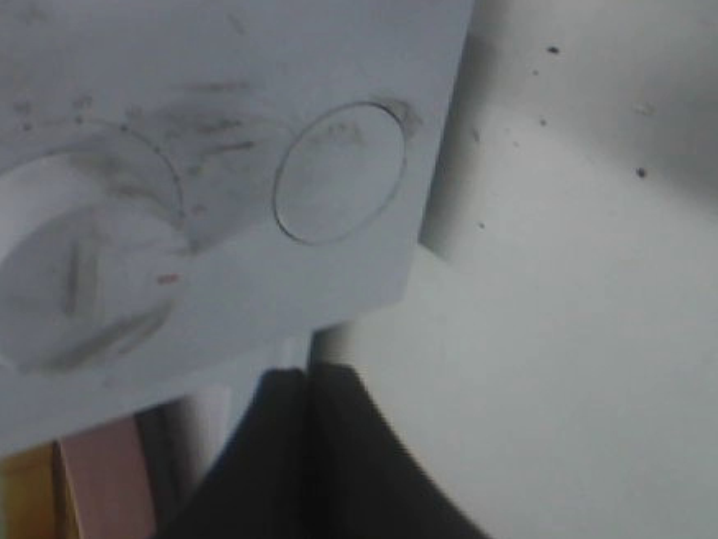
Given the round button seen at (x=339, y=173) and the knob seen at (x=74, y=271), return the one closer to the camera. -> the knob
hey which is further back, the spot at pixel (x=638, y=171) or the spot at pixel (x=354, y=391) -> the spot at pixel (x=638, y=171)
Which one's further back, the spot at pixel (x=326, y=27) or the spot at pixel (x=503, y=76)? -> the spot at pixel (x=503, y=76)
Estimate the distance that separates the spot at pixel (x=638, y=171) and the spot at pixel (x=71, y=431). -> around 13.1 centimeters
Judging by depth only, is the spot at pixel (x=71, y=431) nearer to the viewer than the spot at pixel (x=32, y=303)? True or false? -> false
Say the depth of the spot at pixel (x=712, y=385). -> around 17.3 centimeters
